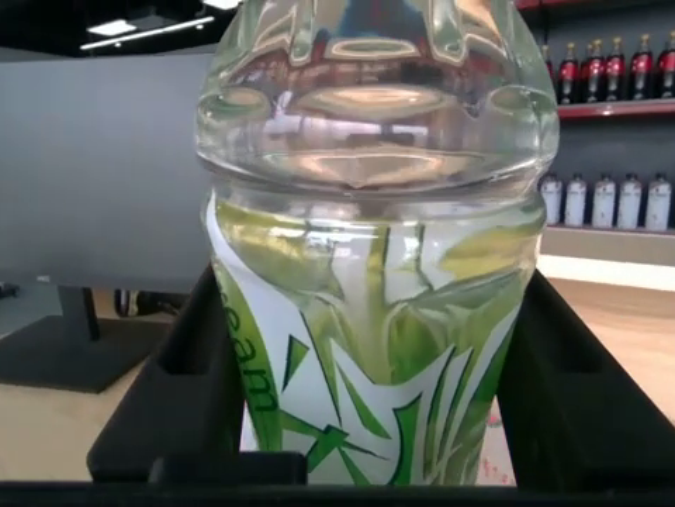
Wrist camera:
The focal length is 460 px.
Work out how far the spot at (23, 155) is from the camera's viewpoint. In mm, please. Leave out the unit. 584
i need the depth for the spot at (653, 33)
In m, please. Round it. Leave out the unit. 1.61
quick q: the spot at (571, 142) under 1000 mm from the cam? No.
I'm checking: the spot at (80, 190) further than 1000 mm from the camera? No.
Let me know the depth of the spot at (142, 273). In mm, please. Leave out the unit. 572
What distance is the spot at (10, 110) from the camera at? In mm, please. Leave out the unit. 574
